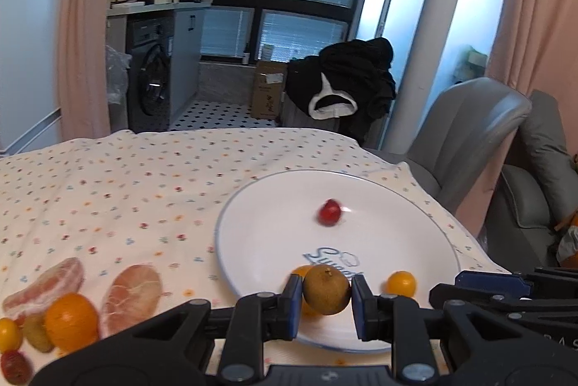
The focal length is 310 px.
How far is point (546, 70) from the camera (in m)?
1.002
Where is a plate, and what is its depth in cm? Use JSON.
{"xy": [270, 232], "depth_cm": 27.9}
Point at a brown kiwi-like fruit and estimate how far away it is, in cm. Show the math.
Pixel: (325, 284)
Endpoints: (308, 272), (344, 308)
Apparent span = sqrt((344 - 308)**2 + (308 - 272)**2) = 51 px
Actual span ~ 2.4 cm
Depth = focal length * actual span / apparent span = 310 * 2.4 / 51 = 14.6 cm
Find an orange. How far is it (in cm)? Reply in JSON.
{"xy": [401, 282], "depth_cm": 24.4}
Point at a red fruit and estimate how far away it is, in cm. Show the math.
Pixel: (330, 211)
Endpoints: (322, 224), (337, 202)
Apparent span = sqrt((337 - 322)**2 + (224 - 202)**2) = 27 px
Actual span ~ 2.7 cm
Depth = focal length * actual span / apparent span = 310 * 2.7 / 27 = 31.0 cm
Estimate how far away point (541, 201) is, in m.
1.087
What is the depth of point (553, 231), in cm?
106.9
